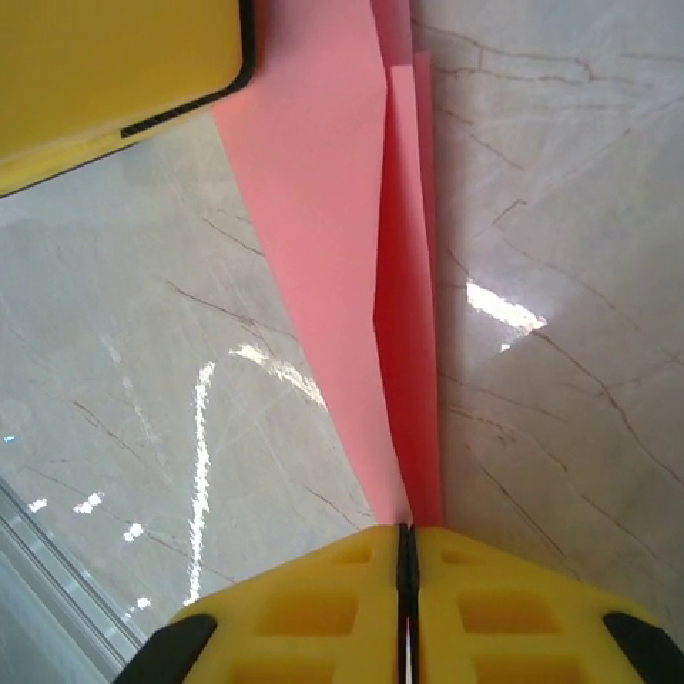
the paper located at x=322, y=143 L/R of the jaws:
left
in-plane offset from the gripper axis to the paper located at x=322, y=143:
left: 12 mm, up: 63 mm
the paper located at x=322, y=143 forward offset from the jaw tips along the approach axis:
14 mm
